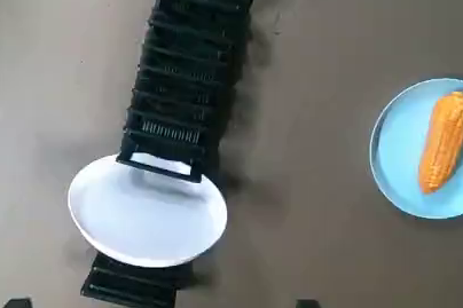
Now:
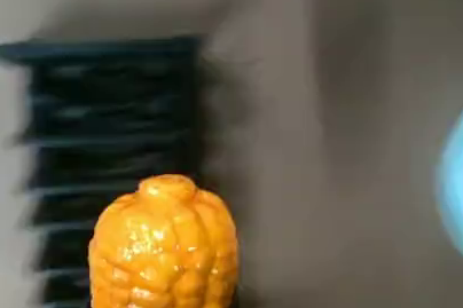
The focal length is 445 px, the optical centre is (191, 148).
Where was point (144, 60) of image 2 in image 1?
[225, 3]
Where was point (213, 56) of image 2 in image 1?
[259, 24]
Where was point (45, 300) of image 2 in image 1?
[127, 126]
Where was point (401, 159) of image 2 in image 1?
[354, 117]
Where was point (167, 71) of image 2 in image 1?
[233, 18]
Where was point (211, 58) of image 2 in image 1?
[258, 25]
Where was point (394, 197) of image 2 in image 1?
[345, 141]
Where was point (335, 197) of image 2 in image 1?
[308, 129]
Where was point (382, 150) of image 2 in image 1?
[343, 108]
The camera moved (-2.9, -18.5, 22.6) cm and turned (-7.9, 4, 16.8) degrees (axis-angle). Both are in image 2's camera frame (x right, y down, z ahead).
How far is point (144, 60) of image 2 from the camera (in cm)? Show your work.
Same point in image 1: (225, 3)
Lens distortion: small
With the camera's turn undone = (225, 3) rotated by (7.9, -4, -16.8) degrees = (140, -67)
Disparity in y = -67 − 60 = -127 px
Pixels from centre = -67 − 148 = -215 px
Depth = (focal length × move down − pixels from centre × move ahead) / disparity = (445 × (-18.5) − (-215) × 22.6) / (-127) = (-8232.5 − (-4859)) / (-127) = -3373.5 / (-127) = 26.6 cm
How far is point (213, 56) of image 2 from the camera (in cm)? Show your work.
Same point in image 1: (259, 24)
Lens distortion: small
With the camera's turn undone = (259, 24) rotated by (7.9, -4, -16.8) degrees = (181, -54)
Disparity in y = -54 − 56 = -110 px
Pixels from centre = -54 − 148 = -202 px
Depth = (focal length × move down − pixels from centre × move ahead) / disparity = (445 × (-18.5) − (-202) × 22.6) / (-110) = (-8232.5 − (-4565.2)) / (-110) = -3667.3 / (-110) = 33.3 cm
